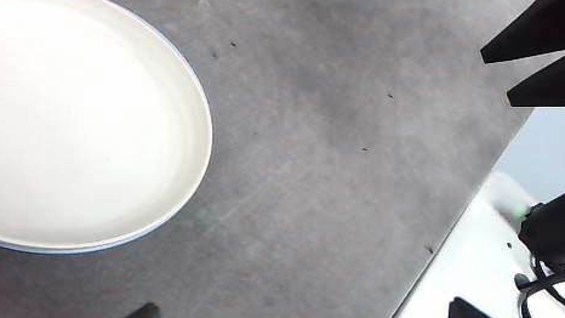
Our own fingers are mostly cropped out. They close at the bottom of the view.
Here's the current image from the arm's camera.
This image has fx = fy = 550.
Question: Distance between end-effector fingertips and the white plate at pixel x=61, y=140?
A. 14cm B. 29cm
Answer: B. 29cm

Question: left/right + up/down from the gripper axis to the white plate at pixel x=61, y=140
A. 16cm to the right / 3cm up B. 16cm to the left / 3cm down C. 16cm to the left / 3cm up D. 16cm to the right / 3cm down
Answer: B. 16cm to the left / 3cm down

